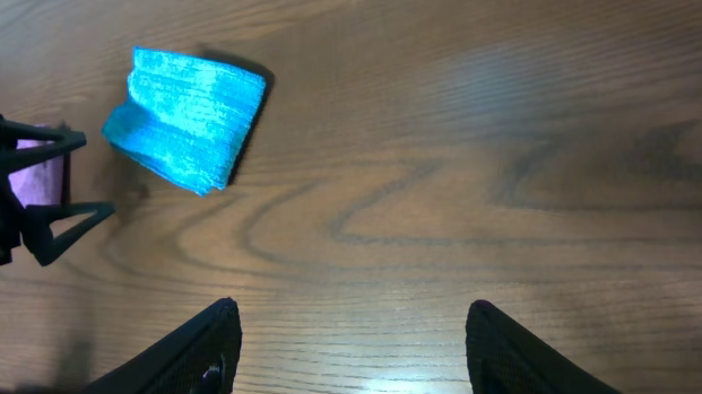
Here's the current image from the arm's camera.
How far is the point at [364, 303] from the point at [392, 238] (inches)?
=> It comes to 2.2 inches.
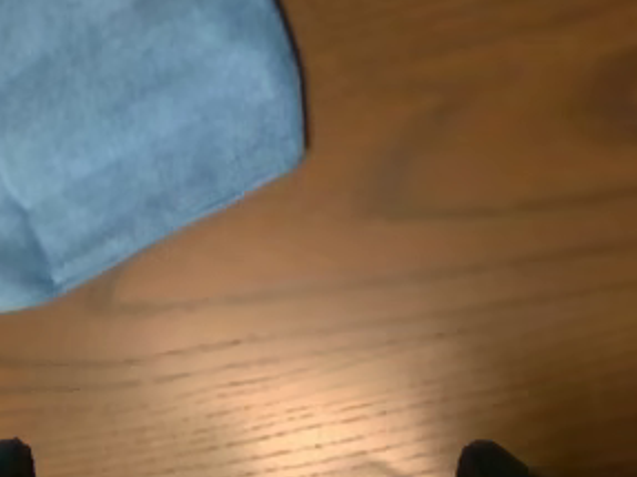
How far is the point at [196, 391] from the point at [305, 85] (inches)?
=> It comes to 5.9 inches.
